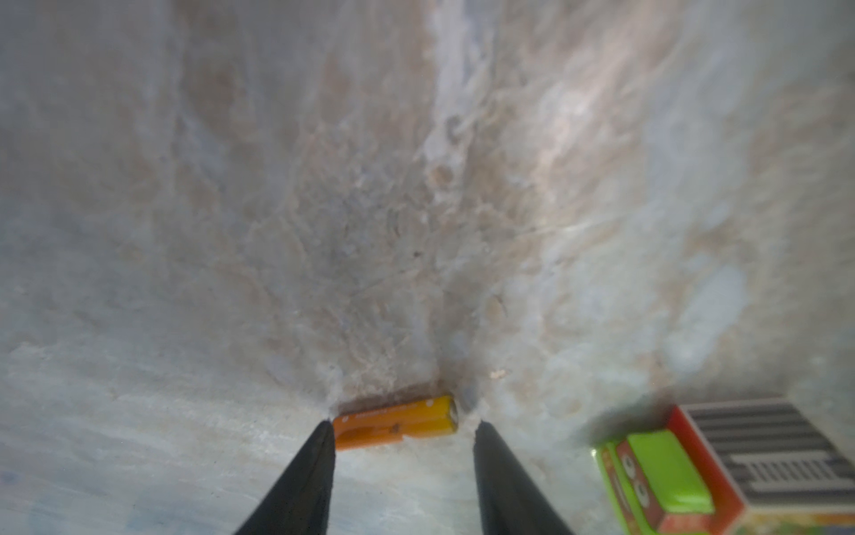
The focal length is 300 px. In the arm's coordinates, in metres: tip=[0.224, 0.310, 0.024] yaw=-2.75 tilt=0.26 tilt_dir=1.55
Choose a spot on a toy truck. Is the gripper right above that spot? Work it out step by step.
Toy truck: pixel (666, 473)
Where the gripper would land: (401, 434)
Error right in the picture ≈ 0.076 m
Error up in the picture ≈ 0.003 m
Picture right, in the arm's axes = (cos(yaw), sin(yaw)) = (cos(-2.75), sin(-2.75)) = (-0.924, -0.382)
Picture up, in the arm's axes = (-sin(yaw), cos(yaw)) = (0.382, -0.924)
Move = error right × picture right + error up × picture up = 0.076 × (-0.924, -0.382) + 0.003 × (0.382, -0.924) = (-0.069, -0.032) m
Target = tip + move = (0.224, 0.310) + (-0.069, -0.032) = (0.155, 0.278) m
Length of the move = √((-0.069)² + (-0.032)²) = 0.076 m
Lined up (within 0.02 m)? 0.076 ≥ 0.02, so no
